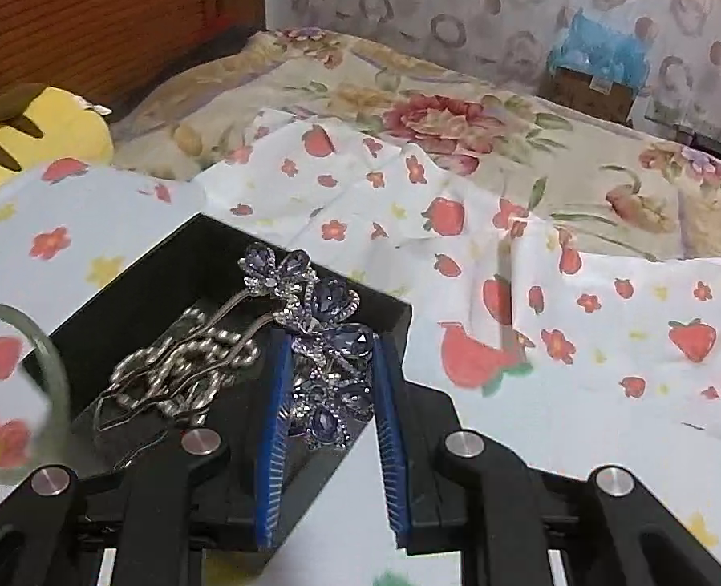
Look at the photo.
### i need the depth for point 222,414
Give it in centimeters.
9.2cm

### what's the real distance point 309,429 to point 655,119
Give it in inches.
79.6in

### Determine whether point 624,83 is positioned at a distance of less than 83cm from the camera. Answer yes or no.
No

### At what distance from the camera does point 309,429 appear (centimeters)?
12.5cm

